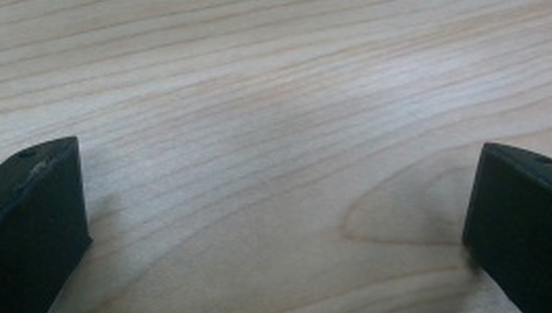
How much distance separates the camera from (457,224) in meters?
0.106

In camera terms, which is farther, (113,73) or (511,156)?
(113,73)

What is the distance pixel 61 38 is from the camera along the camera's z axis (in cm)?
11.9

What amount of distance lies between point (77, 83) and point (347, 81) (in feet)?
0.233

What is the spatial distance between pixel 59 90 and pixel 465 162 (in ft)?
0.340

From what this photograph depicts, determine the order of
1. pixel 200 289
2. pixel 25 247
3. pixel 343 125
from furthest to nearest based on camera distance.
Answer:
pixel 343 125
pixel 200 289
pixel 25 247

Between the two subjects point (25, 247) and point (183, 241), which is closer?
point (25, 247)

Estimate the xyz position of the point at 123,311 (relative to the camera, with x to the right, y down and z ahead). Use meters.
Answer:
(-0.032, 0.032, 0.091)

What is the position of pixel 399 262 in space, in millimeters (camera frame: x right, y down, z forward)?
(27, 23, 101)

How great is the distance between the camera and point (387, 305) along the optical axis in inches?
3.82

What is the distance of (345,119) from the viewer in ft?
0.379

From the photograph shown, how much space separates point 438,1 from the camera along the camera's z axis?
0.445 ft

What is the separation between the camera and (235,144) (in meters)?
0.110

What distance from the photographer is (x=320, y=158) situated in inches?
4.34

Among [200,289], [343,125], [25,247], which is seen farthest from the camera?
[343,125]

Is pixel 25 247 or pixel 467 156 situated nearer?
pixel 25 247

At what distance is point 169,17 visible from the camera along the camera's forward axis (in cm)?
12.5

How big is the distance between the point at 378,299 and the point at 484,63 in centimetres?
7.2

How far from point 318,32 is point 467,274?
0.236 feet

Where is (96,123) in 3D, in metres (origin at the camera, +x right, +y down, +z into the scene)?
(-0.045, -0.008, 0.109)

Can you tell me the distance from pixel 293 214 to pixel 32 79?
7.6 cm

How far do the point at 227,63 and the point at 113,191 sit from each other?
0.148ft

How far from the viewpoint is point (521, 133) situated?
0.118 m
